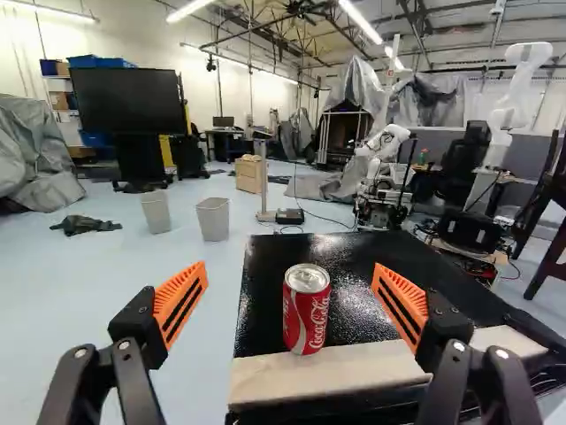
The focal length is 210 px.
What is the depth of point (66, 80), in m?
3.091
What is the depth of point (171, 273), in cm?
168.3
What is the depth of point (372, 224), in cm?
248.5
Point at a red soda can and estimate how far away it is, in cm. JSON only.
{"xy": [307, 313], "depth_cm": 24.6}
